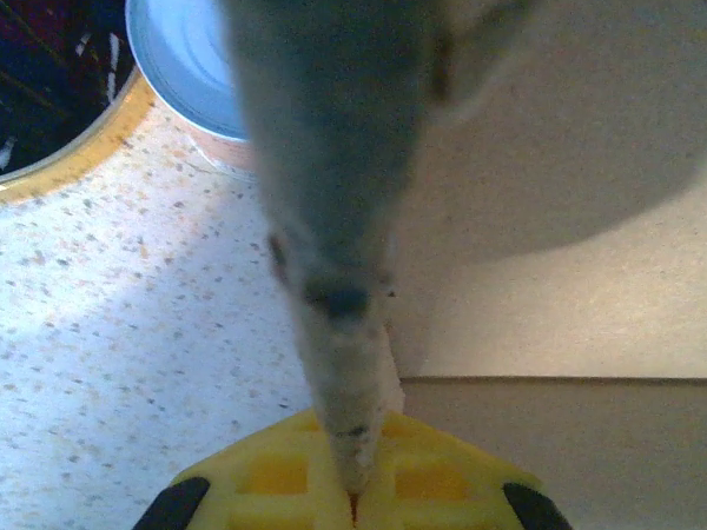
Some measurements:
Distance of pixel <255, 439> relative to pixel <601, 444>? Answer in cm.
19.1cm
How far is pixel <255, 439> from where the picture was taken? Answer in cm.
7.5cm
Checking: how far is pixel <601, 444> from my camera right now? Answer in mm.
206mm
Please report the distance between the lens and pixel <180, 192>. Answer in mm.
191mm
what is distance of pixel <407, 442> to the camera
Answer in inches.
2.9in
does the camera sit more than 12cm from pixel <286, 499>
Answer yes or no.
no
